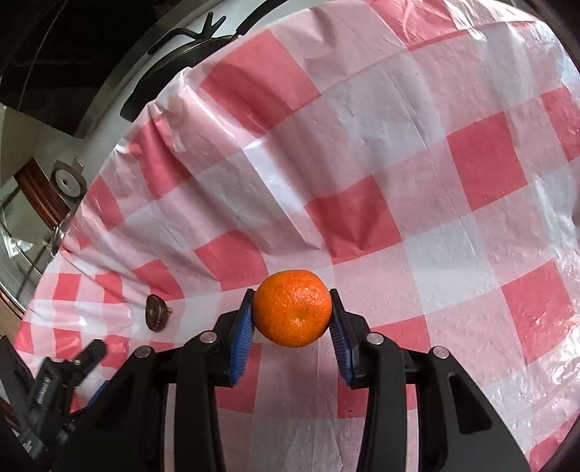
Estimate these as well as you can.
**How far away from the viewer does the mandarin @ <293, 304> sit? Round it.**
10 cm.

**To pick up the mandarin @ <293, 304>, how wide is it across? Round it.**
4 cm.

